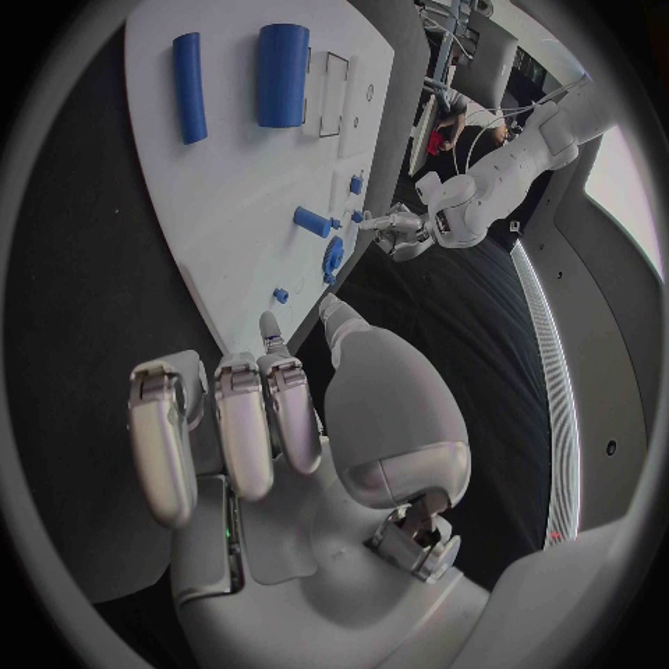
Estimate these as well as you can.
Operator: Quick one: depth of the point at 357,240? A rough figure will do. Write numbers in words.
Robot: Four hundred ninety-eight millimetres.
Operator: If you measured straight from the point at 478,404 to the point at 245,188 with a ruler, what would you get? A rough figure will do. Write numbers in words.
Robot: One thousand thirty-four millimetres.
Operator: The point at 478,404 nearer to the lens than the point at 420,303? Reply YES or NO.
Robot: YES.
Operator: Given the point at 245,188 and the point at 271,286, return the one closer to the camera.
Robot: The point at 245,188.
Operator: For this image, determine the depth of the point at 245,293. A rough figure will do. Write numbers in words.
Robot: One hundred sixty-two millimetres.
Operator: Depth reading at the point at 187,245? A rough figure will do. Write numbers in words.
Robot: Ninety-five millimetres.
